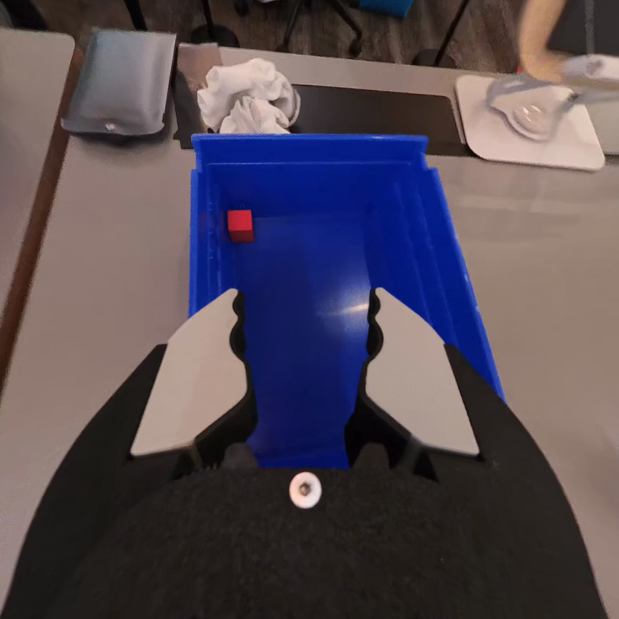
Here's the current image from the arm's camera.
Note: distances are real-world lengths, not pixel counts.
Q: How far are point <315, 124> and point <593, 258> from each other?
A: 42.3 cm
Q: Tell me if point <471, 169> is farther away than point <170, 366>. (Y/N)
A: Y
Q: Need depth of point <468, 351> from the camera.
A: Its depth is about 20.7 cm.
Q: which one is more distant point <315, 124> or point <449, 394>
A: Point <315, 124> is deeper.
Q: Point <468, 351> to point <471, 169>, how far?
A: About 30.8 cm.
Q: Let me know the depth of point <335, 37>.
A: It's about 140.9 cm away.
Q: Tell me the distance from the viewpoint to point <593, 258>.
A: Maybe 35.4 cm.
